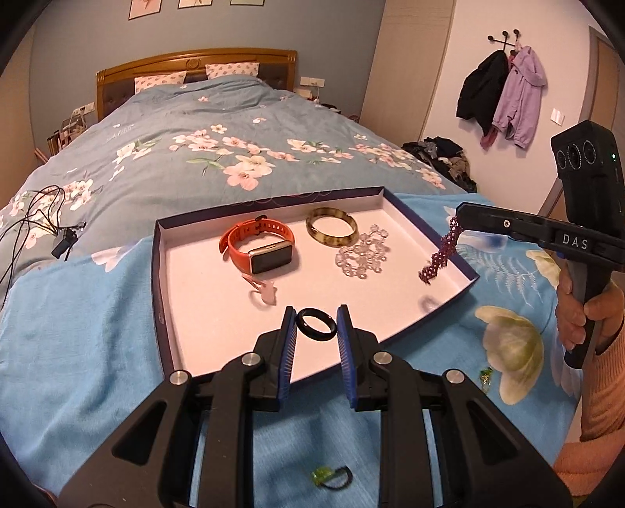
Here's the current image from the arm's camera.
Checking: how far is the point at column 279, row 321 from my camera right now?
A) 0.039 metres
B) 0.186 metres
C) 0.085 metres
B) 0.186 metres
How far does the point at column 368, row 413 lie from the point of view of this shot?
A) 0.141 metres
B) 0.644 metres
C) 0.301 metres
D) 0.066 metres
A) 0.141 metres
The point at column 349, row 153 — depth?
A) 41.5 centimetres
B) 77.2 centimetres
B) 77.2 centimetres
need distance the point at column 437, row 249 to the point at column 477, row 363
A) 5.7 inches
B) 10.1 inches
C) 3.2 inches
A) 5.7 inches
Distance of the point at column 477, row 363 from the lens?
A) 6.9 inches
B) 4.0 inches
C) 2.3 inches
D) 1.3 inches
A) 6.9 inches
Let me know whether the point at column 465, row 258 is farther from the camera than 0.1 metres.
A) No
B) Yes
B) Yes
